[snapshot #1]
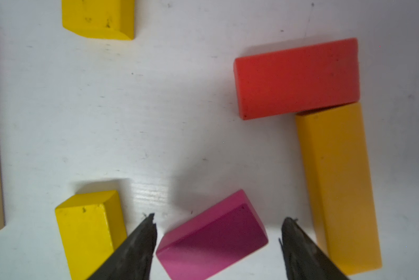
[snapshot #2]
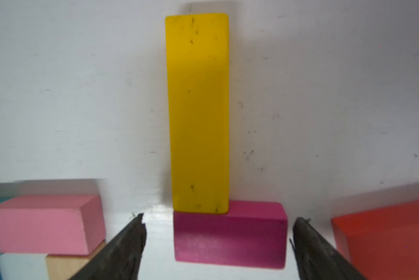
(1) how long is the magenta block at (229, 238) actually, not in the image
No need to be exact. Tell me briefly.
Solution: 61 mm.
